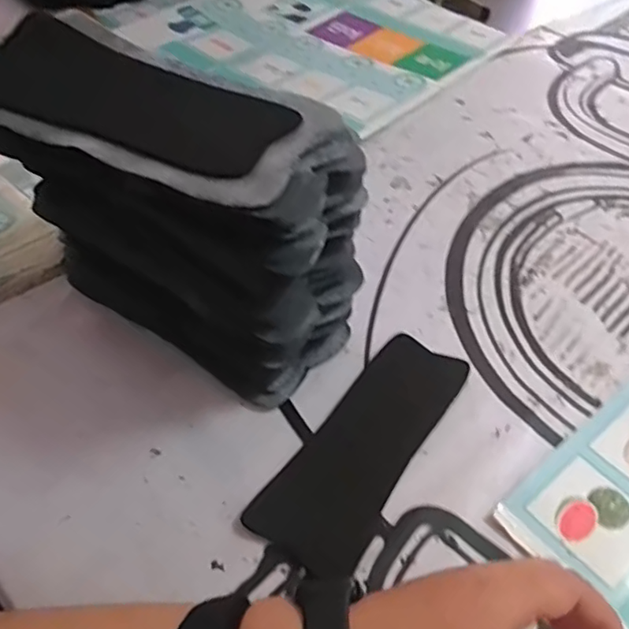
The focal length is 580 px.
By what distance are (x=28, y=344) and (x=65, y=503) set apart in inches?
5.99

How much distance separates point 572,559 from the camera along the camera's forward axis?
32.9cm

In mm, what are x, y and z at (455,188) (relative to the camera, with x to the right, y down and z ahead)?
(141, -123, 578)

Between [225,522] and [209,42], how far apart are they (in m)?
0.656

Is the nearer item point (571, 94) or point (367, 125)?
point (367, 125)

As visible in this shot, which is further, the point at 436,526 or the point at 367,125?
the point at 367,125

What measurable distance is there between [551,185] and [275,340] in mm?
374

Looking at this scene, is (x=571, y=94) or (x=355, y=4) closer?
(x=571, y=94)

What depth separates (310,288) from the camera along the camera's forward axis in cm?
36.9

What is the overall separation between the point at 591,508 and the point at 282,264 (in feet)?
0.818

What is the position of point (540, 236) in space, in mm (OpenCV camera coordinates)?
(209, -71, 530)

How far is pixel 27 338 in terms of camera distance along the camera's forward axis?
18.44 inches

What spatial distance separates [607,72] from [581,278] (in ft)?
1.351

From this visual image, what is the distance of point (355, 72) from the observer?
2.408 ft

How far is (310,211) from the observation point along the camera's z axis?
31.0 centimetres

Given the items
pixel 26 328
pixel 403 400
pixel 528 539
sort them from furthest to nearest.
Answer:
pixel 26 328 → pixel 403 400 → pixel 528 539

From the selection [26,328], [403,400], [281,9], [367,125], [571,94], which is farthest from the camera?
[281,9]

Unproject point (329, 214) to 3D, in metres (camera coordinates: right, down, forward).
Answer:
(0.009, -0.055, 0.334)

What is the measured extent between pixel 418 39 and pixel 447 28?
4.9 centimetres

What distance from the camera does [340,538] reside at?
13.41 inches

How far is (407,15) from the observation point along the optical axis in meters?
0.840

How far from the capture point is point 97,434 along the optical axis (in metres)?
0.401

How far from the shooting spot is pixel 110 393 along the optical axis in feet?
1.395
